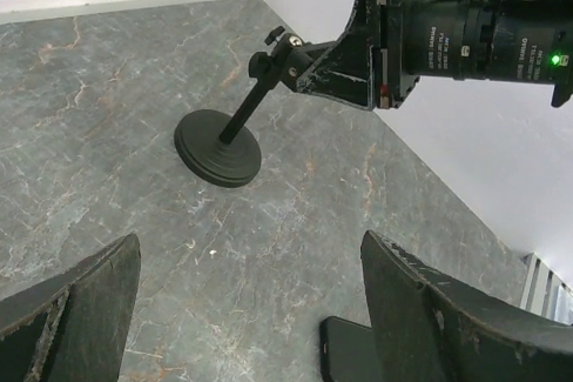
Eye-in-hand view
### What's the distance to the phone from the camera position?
Roughly 45.9 cm from the viewpoint.

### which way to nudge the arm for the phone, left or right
Right!

